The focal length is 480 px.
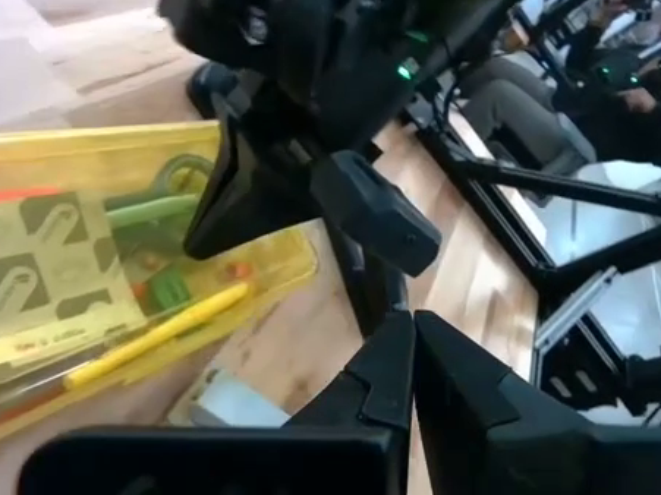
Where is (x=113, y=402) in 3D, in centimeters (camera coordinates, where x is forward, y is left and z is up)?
(25.3, 11.0, -7.9)

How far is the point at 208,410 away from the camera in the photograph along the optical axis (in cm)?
25.1

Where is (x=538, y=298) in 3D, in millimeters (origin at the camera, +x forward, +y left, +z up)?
(661, -302, -73)

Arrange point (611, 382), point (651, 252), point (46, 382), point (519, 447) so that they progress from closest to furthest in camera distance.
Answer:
point (519, 447) → point (46, 382) → point (651, 252) → point (611, 382)

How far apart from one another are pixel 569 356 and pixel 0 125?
0.729m

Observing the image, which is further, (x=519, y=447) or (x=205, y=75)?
(x=205, y=75)

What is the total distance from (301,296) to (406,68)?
0.221 m

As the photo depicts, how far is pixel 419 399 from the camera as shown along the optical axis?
9.0 cm

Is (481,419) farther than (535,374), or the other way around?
(535,374)

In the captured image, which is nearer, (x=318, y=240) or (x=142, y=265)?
(x=142, y=265)

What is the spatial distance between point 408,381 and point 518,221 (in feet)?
2.149

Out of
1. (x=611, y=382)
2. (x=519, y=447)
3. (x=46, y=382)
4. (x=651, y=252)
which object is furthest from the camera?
(x=611, y=382)

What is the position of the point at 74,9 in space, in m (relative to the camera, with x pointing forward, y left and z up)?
(0.346, 0.177, 0.165)

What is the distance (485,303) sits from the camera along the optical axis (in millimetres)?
555

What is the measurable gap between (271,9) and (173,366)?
201 millimetres

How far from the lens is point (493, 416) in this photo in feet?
0.195

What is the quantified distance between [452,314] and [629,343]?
3.637m

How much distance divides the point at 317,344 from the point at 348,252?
8.1 centimetres

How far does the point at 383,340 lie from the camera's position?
8.6 cm

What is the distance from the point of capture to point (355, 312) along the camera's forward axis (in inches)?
15.23

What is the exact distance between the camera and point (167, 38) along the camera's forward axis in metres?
0.393

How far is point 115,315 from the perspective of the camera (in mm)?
249

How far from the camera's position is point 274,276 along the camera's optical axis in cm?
28.9
